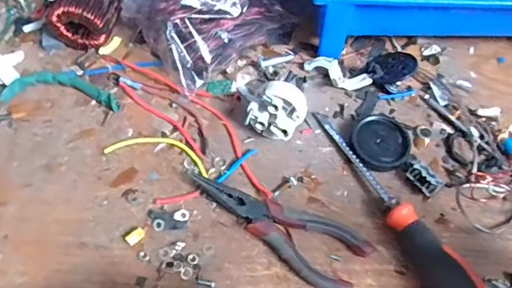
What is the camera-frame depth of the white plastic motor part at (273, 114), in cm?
39.9
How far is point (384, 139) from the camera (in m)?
0.402
